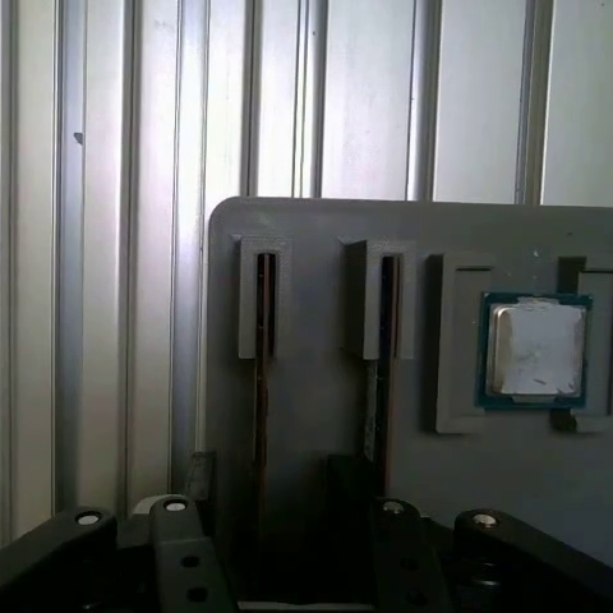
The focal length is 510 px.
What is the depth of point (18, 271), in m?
0.166
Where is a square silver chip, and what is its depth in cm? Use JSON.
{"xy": [535, 358], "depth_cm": 15.8}
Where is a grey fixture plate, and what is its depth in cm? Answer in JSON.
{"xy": [566, 473], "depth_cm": 17.3}
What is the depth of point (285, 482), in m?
0.164
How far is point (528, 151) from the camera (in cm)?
17.3
